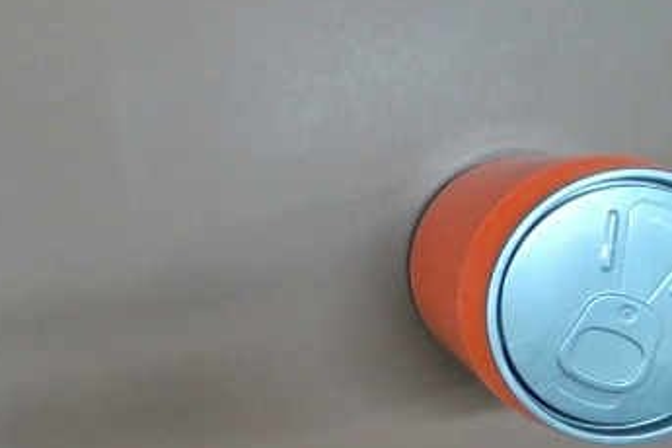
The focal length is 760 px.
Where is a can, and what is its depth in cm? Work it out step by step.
Pixel: (597, 285)
Endpoints: (534, 417), (641, 160)
Span in the image = sqrt((641 - 534)**2 + (417 - 160)**2) = 278 px
Real span ~ 16.5 cm
Depth = focal length * real span / span in the image = 760 * 16.5 / 278 = 45.1 cm
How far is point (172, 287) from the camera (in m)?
0.666
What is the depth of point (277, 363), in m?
0.670
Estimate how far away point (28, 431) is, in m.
0.689
